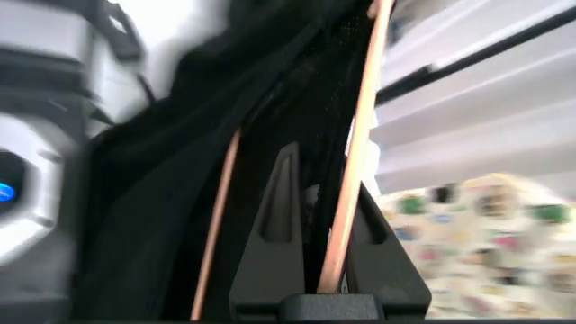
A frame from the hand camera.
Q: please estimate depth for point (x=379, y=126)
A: approx. 152.3cm
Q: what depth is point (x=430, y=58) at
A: approx. 134.4cm
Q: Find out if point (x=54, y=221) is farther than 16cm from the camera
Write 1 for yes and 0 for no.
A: 1
